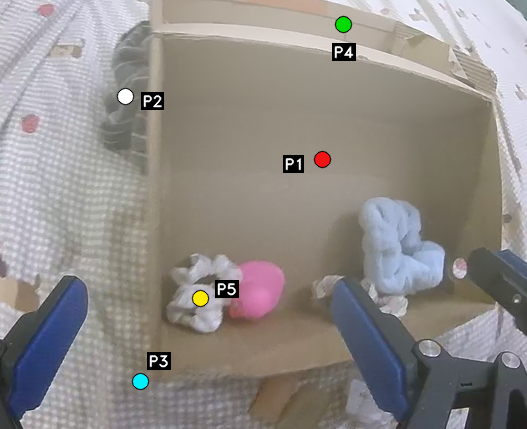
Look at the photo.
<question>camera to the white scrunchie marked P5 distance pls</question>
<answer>8.7 in</answer>
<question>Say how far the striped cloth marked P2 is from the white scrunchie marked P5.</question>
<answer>7.0 in</answer>
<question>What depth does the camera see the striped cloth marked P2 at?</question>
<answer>9.7 in</answer>
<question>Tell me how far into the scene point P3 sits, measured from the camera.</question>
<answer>7.8 in</answer>
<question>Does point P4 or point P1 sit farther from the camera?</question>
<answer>Point P4</answer>
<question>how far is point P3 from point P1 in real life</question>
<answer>9.2 in</answer>
